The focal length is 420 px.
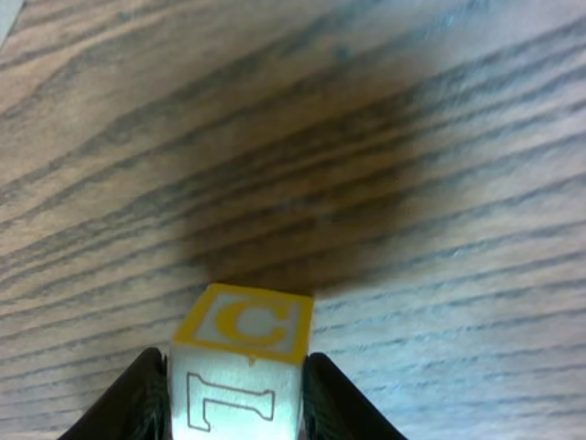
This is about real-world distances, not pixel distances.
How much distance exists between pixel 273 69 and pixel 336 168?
0.028 meters

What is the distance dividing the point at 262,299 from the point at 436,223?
0.153ft

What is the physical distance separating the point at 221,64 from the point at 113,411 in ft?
0.254

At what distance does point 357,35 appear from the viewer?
0.306ft

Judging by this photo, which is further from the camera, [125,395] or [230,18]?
[230,18]

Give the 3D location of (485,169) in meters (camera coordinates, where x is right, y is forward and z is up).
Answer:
(0.043, 0.099, 0.011)

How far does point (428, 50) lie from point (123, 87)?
0.241 feet

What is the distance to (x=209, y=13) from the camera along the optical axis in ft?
0.313

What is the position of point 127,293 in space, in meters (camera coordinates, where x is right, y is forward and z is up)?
(-0.051, 0.122, -0.022)

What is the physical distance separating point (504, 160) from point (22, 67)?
0.123 metres

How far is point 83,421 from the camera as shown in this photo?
0.060 meters

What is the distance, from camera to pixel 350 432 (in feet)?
0.206

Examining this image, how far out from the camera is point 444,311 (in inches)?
4.34

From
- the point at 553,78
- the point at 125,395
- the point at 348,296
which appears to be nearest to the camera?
the point at 125,395

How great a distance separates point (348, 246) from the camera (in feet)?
0.355

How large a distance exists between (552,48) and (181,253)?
0.321 feet

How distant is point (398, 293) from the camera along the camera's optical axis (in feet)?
0.363

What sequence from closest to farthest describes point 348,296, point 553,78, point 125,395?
point 125,395
point 553,78
point 348,296

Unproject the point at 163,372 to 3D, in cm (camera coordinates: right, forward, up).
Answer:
(-2.7, 8.2, -3.1)

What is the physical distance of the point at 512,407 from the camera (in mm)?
116

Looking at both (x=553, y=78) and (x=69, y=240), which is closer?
(x=553, y=78)

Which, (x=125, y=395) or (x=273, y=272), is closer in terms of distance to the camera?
(x=125, y=395)

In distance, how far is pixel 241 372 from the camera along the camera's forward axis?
82 millimetres
